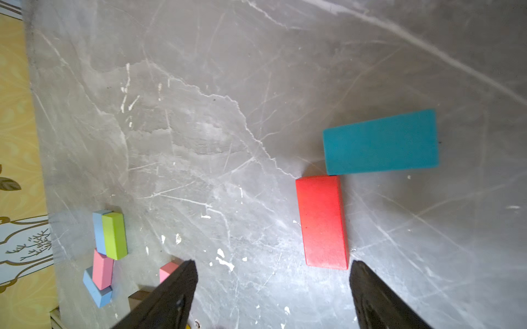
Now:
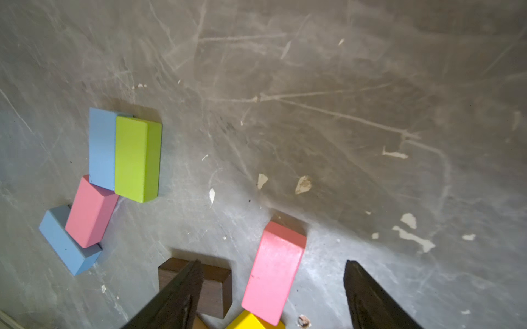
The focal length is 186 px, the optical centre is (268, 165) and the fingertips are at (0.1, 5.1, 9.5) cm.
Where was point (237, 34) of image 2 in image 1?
[140, 165]
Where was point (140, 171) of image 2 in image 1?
[113, 242]
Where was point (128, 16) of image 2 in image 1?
[104, 162]
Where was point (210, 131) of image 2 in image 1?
[140, 214]
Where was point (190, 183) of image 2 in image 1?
[138, 244]
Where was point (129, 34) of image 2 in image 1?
[105, 170]
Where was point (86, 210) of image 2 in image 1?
[98, 268]
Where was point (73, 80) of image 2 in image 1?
[89, 196]
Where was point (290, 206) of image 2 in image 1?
[176, 252]
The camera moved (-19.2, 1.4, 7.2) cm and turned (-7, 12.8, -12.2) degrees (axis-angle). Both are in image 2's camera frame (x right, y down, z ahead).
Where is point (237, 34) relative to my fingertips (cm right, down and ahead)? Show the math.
Same point in image 1: (140, 165)
Lens distortion: small
With the camera's turn undone = (140, 165) rotated by (7, -12.8, 12.2) degrees = (70, 101)
Disparity in x = 70 - 237 = -167 px
Pixels from centre = 70 - 268 = -198 px
Depth = (focal length * move right - pixels from centre * move ahead) / disparity = (186 * (-19.2) - (-198) * 7.2) / (-167) = (-3571.2 - (-1425.6)) / (-167) = -2145.6 / (-167) = 12.8 cm
Right of the camera: about -2.2 cm
Down from the camera: about -8.4 cm
From the fingertips = (right, down, depth) - fingertips = (-2.2, -8.4, 12.8) - (0.1, 5.1, 9.5) = (-2.3, -13.5, 3.3) cm
Between the fingers? no
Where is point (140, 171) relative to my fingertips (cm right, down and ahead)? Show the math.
Same point in image 1: (113, 242)
Lens distortion: small
With the camera's turn undone = (113, 242) rotated by (7, -12.8, 12.2) degrees = (18, 187)
Disparity in x = 18 - 140 = -122 px
Pixels from centre = 18 - 268 = -250 px
Depth = (focal length * move right - pixels from centre * move ahead) / disparity = (186 * (-19.2) - (-250) * 7.2) / (-122) = (-3571.2 - (-1800)) / (-122) = -1771.2 / (-122) = 14.5 cm
Right of the camera = (x - centre x) * depth / focal length = (140 - 268) * 14.5 / 186 = -10.0 cm
Down from the camera = (y - centre y) * depth / focal length = (171 - 165) * 14.5 / 186 = 0.5 cm
From the fingertips = (right, down, depth) - fingertips = (-10.0, 0.5, 14.5) - (0.1, 5.1, 9.5) = (-10.1, -4.6, 5.0) cm
Between the fingers? no
